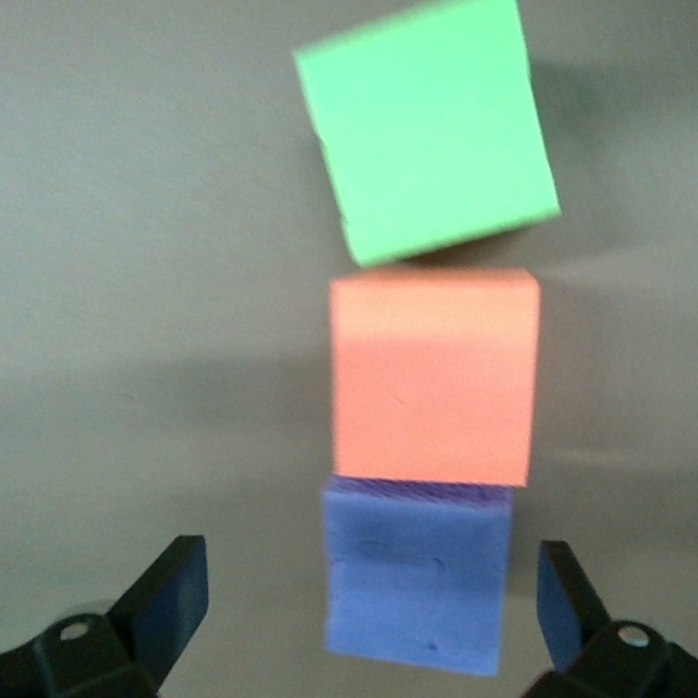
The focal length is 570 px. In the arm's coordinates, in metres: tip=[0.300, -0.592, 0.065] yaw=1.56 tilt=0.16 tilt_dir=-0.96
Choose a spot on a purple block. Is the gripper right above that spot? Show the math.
Purple block: at (416, 579)
Spot straight below the gripper: (381, 545)
Gap right in the image ≈ 0.010 m
Gap up in the image ≈ -0.012 m
Image right, in the arm's axes = (cos(yaw), sin(yaw)) = (cos(1.56), sin(1.56)) = (0.011, 1.000)
Image up, in the arm's axes = (-sin(yaw), cos(yaw)) = (-1.000, 0.011)
Move = gap right × image right + gap up × image up = 0.010 × (0.011, 1.000) + (-0.012) × (-1.000, 0.011) = (0.012, 0.010) m
New position = tip + move = (0.300, -0.592) + (0.012, 0.010) = (0.312, -0.582) m
Length of the move = √(0.012² + 0.010²) = 0.016 m
Lined up (within 0.02 m)? 0.016 < 0.02, so yes
